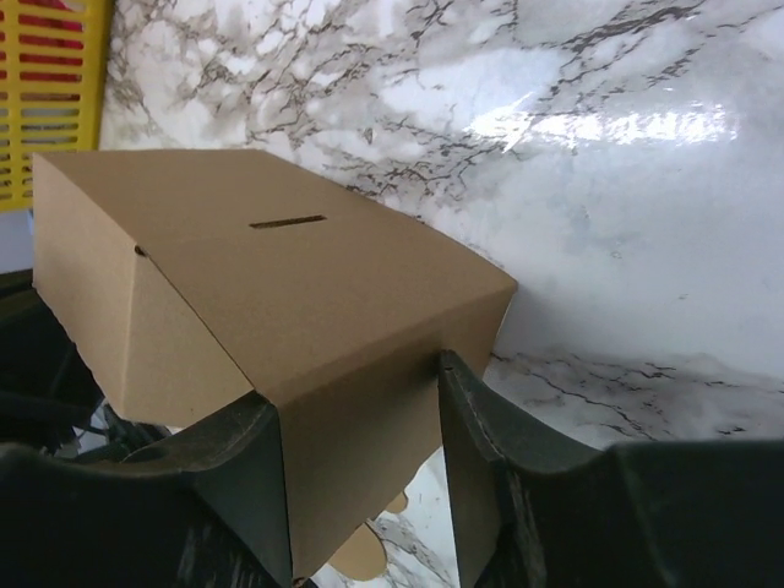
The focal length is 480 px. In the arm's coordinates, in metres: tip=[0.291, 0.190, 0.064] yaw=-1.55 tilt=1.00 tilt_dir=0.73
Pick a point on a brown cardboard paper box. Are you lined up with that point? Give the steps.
Brown cardboard paper box: at (208, 276)
Where the gripper would land if lowered straight down: (471, 330)
Error right in the picture ≈ -0.023 m
Error up in the picture ≈ 0.028 m
Picture right, in the arm's axes = (cos(yaw), sin(yaw)) = (cos(-1.55), sin(-1.55)) = (0.021, -1.000)
Picture up, in the arm's axes = (-sin(yaw), cos(yaw)) = (1.000, 0.021)
Move = error right × picture right + error up × picture up = -0.023 × (0.021, -1.000) + 0.028 × (1.000, 0.021) = (0.028, 0.024) m
Goal = tip + move = (0.291, 0.190) + (0.028, 0.024) = (0.319, 0.214) m
Distance to move = √(0.028² + 0.024²) = 0.037 m
Lined up (within 0.02 m)? 0.037 ≥ 0.02, so no
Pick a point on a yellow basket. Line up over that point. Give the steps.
Yellow basket: at (53, 39)
Where the gripper would land if lowered straight down: (471, 330)
Error right in the picture ≈ -0.344 m
Error up in the picture ≈ 0.174 m
Picture right, in the arm's axes = (cos(yaw), sin(yaw)) = (cos(-1.55), sin(-1.55)) = (0.021, -1.000)
Picture up, in the arm's axes = (-sin(yaw), cos(yaw)) = (1.000, 0.021)
Move = error right × picture right + error up × picture up = -0.344 × (0.021, -1.000) + 0.174 × (1.000, 0.021) = (0.167, 0.348) m
Goal = tip + move = (0.291, 0.190) + (0.167, 0.348) = (0.458, 0.538) m
Distance to move = √(0.167² + 0.348²) = 0.386 m
Lined up before moving (within 0.02 m)? 0.386 ≥ 0.02, so no
